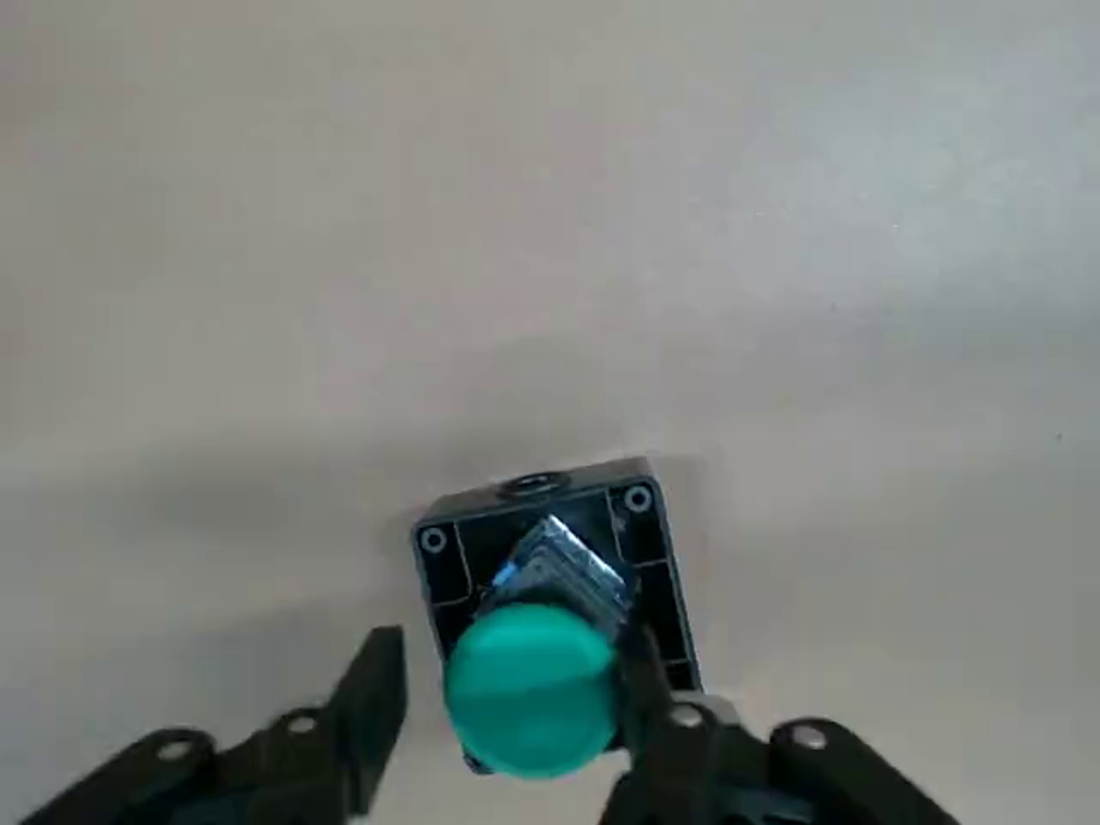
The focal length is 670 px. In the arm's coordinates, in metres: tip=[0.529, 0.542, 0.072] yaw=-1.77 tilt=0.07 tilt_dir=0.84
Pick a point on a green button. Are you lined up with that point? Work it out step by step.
Green button: pixel (531, 690)
Spot straight below the gripper: (515, 648)
Error right in the image ≈ 0.005 m
Error up in the image ≈ -0.002 m
Image right, in the arm's axes = (cos(yaw), sin(yaw)) = (cos(-1.77), sin(-1.77)) = (-0.198, -0.980)
Image up, in the arm's axes = (-sin(yaw), cos(yaw)) = (0.980, -0.198)
Move = error right · image right + error up · image up = 0.005 · (-0.198, -0.980) + (-0.002) · (0.980, -0.198) = (-0.003, -0.005) m
Target = tip + move = (0.529, 0.542) + (-0.003, -0.005) = (0.526, 0.537) m
Distance to move = √((-0.003)² + (-0.005)²) = 0.006 m
Lined up (within 0.02 m)? 0.006 < 0.02, so yes
